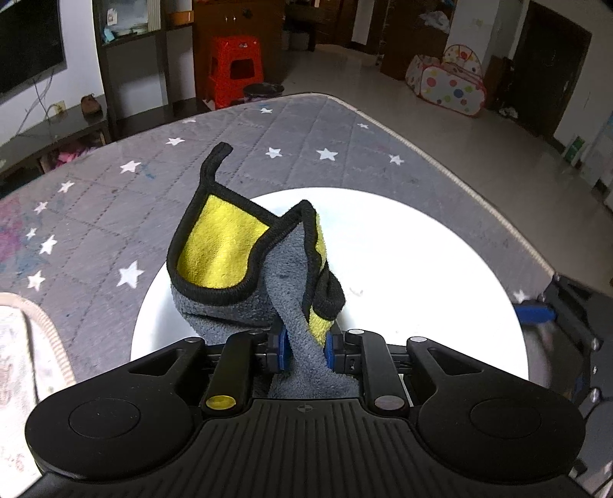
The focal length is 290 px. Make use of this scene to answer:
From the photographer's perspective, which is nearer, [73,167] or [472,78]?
[73,167]

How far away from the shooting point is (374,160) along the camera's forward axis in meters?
0.323

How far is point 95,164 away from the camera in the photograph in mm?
276

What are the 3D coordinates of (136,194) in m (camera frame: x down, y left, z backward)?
(-0.056, 0.167, -0.247)

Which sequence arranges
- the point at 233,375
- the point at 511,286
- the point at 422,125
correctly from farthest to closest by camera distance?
the point at 422,125 > the point at 511,286 > the point at 233,375

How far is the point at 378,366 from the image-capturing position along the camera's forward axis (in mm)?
77

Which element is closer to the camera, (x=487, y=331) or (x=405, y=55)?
(x=487, y=331)

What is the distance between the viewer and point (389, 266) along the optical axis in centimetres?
20.6

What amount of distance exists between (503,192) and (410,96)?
1525 millimetres

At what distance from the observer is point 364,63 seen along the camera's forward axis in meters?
3.208

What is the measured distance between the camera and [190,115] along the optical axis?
162.6cm

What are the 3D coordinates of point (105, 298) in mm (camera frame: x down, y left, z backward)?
(35, 148, -174)

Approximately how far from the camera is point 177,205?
24.2cm

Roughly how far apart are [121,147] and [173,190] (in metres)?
0.144

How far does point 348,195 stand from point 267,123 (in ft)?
0.707

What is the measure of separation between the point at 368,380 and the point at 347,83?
9.778ft

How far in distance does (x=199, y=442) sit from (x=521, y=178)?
103.20 inches

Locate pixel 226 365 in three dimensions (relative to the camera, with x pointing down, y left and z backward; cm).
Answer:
(3.3, 2.3, -7.6)

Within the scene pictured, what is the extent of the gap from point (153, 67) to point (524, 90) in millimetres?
4340

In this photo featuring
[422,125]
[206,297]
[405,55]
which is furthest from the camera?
[405,55]

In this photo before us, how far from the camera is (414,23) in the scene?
2.512 meters

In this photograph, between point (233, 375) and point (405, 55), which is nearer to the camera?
point (233, 375)

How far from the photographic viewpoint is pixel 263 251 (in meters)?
0.135
